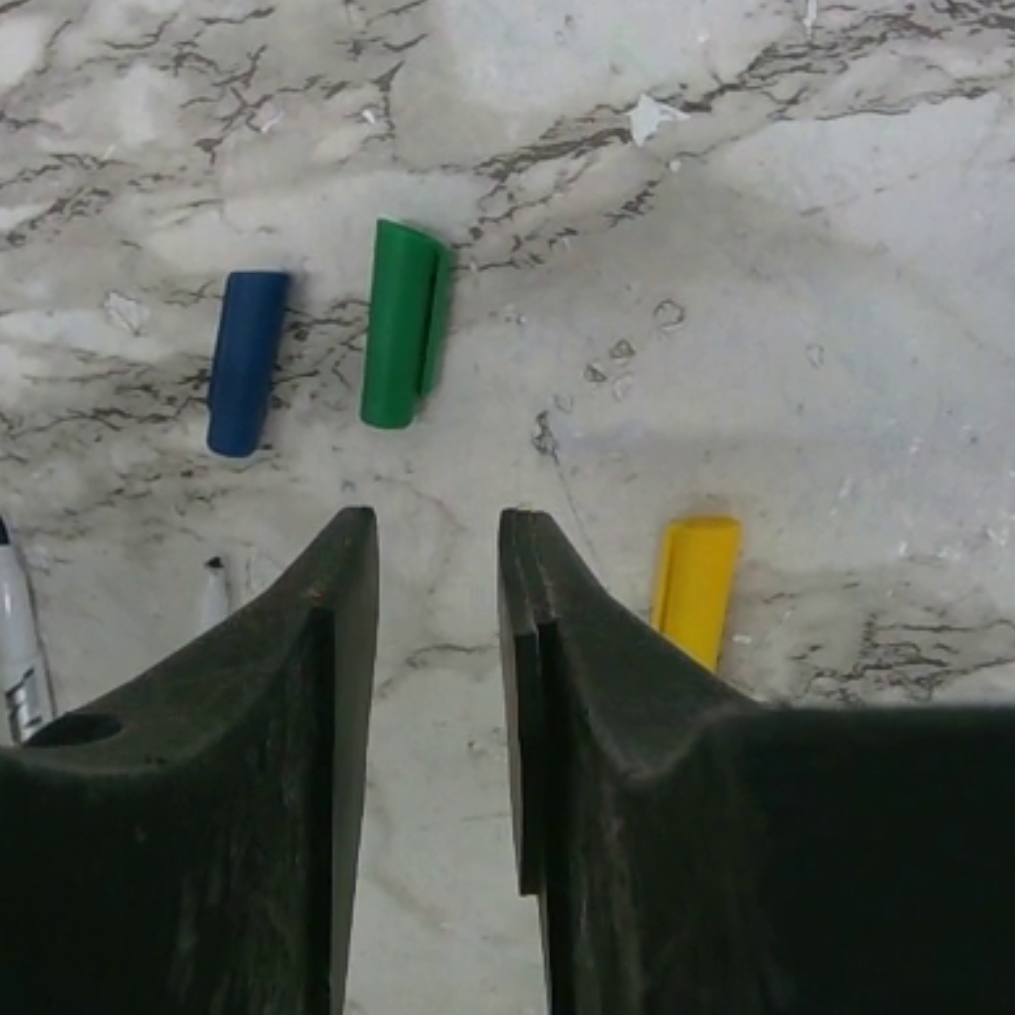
Input: From the camera's angle, does the blue cap @ (252, 317) head right if it's pushed away from the yellow cap @ (699, 548)?
Output: No
Input: Suppose the robot picks up the green cap @ (414, 265), then the yellow cap @ (699, 548). Which way does its hand move between the picks, right or left?
Output: Right
Input: To nest the blue cap @ (252, 317) onto the green cap @ (414, 265), which horizontal direction must the blue cap @ (252, 317) move as the camera sees it: right or left?
Output: Right
